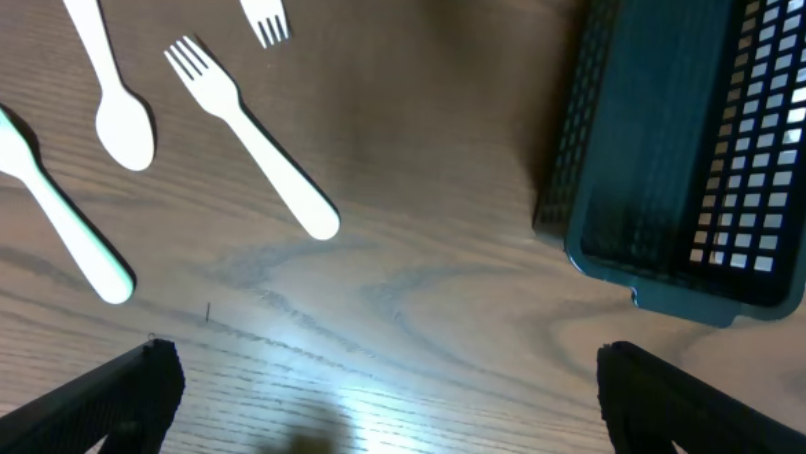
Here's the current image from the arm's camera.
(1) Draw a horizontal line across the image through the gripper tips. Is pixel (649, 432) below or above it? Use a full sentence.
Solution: In the image, pixel (649, 432) is below the gripper tips.
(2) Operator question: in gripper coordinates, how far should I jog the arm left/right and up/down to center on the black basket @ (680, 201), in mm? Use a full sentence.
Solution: To center the black basket @ (680, 201) on the tool axis, the gripper moves 207 mm right and 60 mm down.
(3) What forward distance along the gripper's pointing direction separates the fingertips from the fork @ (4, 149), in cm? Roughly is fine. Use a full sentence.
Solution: The approach-axis offset between the TCP and the fork @ (4, 149) is 20 cm.
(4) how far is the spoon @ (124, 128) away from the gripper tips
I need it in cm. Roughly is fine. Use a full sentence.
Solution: The Euclidean distance from the gripper fingertips to the spoon @ (124, 128) is 27 cm.
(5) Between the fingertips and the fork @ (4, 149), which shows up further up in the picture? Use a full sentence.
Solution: The fork @ (4, 149) is further up in the picture.
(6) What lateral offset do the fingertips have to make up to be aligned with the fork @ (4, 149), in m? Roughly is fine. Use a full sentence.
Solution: The horizontal offset in the image from the tool tip to the fork @ (4, 149) is 0.24 m left.
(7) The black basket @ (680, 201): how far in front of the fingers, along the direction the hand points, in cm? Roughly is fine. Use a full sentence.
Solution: The black basket @ (680, 201) lies ahead of the gripper tips, along the gripper axis, by 21 cm.
